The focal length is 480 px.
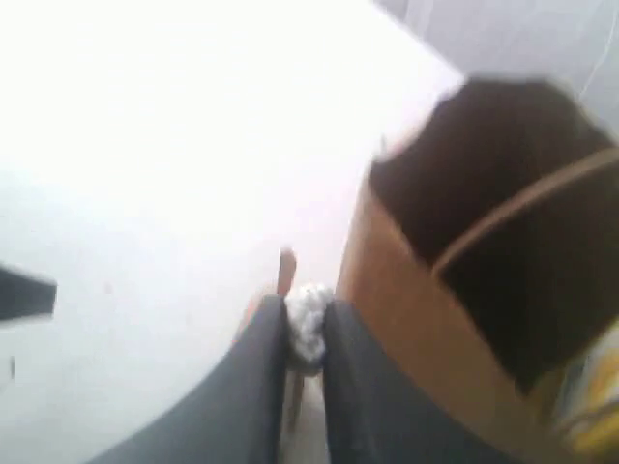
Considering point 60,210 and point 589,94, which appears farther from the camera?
point 589,94

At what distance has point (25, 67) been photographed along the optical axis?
73.9cm

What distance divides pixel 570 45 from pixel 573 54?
13 mm

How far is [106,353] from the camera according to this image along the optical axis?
0.46m

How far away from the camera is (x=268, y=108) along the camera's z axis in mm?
725

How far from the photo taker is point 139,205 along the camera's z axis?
579mm

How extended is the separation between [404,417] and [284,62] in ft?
2.61

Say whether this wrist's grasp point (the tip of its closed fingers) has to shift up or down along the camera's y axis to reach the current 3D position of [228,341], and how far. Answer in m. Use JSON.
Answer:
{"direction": "down", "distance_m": 0.098}

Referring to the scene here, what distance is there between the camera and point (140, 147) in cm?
64.4

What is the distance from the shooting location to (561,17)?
0.71 metres

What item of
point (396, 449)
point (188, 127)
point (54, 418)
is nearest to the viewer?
point (396, 449)

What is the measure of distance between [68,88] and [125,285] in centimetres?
37.2

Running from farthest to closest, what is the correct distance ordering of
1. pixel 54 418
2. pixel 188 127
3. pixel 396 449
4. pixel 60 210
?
1. pixel 188 127
2. pixel 60 210
3. pixel 54 418
4. pixel 396 449

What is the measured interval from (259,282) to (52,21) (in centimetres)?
63.8

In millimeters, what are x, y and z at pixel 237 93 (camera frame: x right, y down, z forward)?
(-110, -183, 743)

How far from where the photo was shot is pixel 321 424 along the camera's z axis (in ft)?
1.42

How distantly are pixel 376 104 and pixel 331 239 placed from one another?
28.6 centimetres

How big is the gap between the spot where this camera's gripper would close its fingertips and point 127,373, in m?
0.39

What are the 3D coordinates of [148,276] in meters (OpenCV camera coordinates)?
(-0.171, 0.071, 0.513)

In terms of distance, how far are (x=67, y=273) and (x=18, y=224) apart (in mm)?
95

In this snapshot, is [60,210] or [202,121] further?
[202,121]

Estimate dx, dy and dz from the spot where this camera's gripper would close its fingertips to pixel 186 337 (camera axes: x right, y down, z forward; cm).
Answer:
(-12.0, 9.4, 35.3)

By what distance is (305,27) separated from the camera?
0.90 m

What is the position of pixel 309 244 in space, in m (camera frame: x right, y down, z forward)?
(0.001, 0.039, 0.560)

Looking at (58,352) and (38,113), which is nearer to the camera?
(58,352)

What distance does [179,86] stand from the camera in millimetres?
740

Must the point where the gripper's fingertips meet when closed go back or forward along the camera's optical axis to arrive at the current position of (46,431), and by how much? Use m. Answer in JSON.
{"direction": "forward", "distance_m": 0.288}
